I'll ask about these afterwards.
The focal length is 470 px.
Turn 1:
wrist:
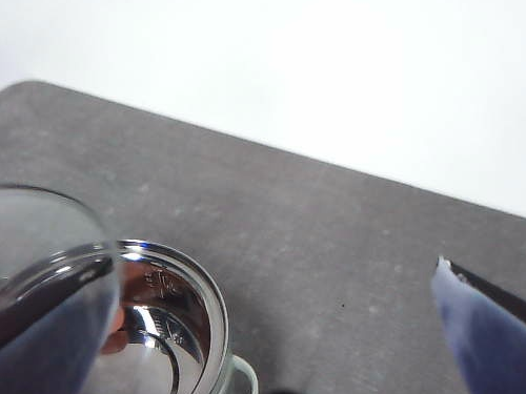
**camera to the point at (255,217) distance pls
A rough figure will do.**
Maybe 74cm.

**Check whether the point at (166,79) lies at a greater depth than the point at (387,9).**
yep

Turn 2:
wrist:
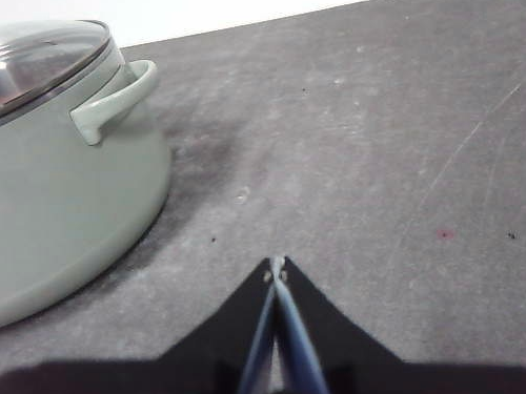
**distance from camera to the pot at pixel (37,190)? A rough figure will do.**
Looks like 28cm.

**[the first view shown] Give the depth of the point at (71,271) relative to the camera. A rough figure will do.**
It's 47cm away.

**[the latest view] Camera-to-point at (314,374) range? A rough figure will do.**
The depth is 8cm.

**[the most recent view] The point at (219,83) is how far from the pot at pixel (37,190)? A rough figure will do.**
35cm or so.

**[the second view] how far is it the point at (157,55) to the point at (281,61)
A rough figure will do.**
25cm or so.

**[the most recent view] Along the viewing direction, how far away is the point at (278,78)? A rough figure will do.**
Around 56cm.

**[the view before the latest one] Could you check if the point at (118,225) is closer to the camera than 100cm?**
yep

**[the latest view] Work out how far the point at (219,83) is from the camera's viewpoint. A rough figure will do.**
Around 59cm.

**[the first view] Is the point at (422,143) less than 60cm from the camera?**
nope

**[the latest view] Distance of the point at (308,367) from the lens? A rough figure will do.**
It's 8cm away.

